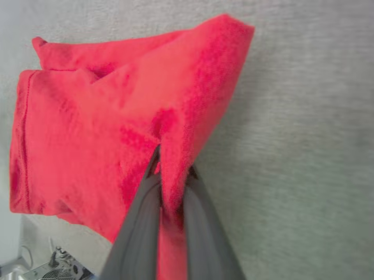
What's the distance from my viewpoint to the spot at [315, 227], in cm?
The spot at [315, 227] sits about 10.6 cm away.
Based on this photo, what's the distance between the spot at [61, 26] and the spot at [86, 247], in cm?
roughly 25.4 cm
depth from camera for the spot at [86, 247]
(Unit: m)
It's roughly 0.196 m from the lens.
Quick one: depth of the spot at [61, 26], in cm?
Maybe 20.3 cm.
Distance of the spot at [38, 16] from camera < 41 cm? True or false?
True
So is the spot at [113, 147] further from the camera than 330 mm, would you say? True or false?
False
